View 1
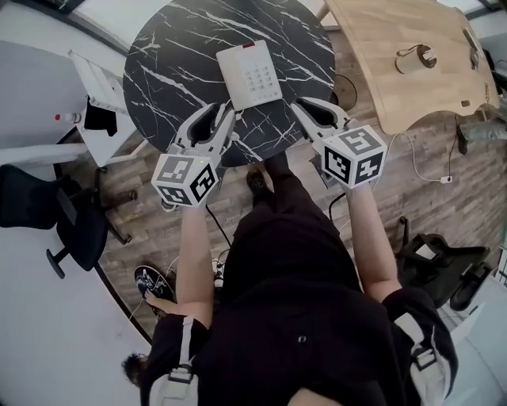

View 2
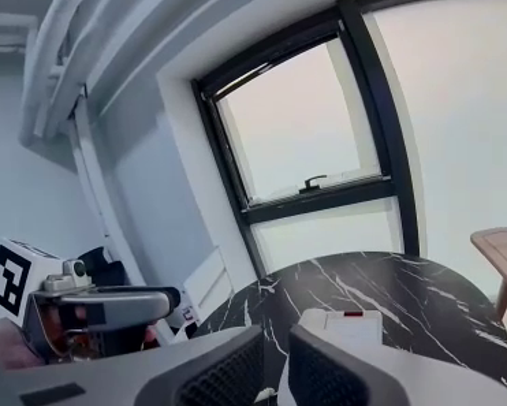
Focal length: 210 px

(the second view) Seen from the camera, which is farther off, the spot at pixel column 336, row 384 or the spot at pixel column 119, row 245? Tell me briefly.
The spot at pixel column 119, row 245 is the more distant one.
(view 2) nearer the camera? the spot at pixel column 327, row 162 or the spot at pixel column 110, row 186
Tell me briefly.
The spot at pixel column 327, row 162 sits closer.
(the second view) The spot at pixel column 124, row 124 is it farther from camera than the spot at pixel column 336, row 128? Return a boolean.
True
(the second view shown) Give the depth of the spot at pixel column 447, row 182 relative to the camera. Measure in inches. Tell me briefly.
Somewhere near 28.6 inches.
